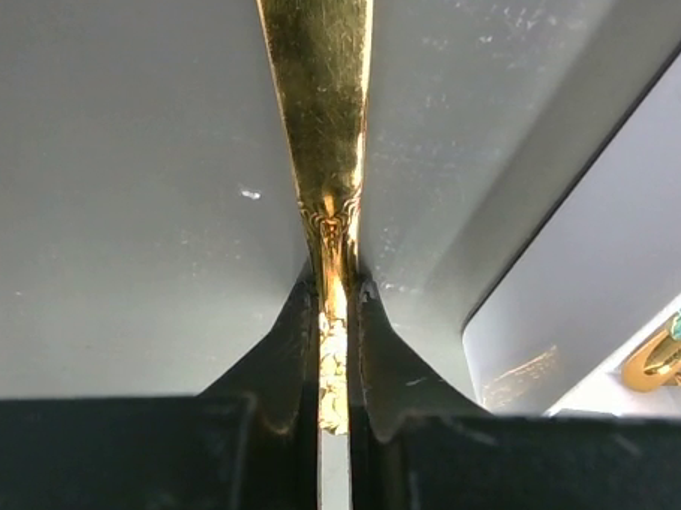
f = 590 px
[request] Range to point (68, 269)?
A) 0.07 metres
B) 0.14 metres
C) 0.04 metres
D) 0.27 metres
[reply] B) 0.14 metres
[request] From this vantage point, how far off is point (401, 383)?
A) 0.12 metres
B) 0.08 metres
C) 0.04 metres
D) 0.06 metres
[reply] B) 0.08 metres
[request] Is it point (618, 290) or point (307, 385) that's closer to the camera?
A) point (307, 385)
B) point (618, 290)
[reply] A) point (307, 385)
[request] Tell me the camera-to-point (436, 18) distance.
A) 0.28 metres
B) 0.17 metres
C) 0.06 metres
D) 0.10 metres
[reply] D) 0.10 metres
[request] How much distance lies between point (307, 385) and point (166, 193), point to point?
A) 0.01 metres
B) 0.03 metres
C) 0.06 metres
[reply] C) 0.06 metres
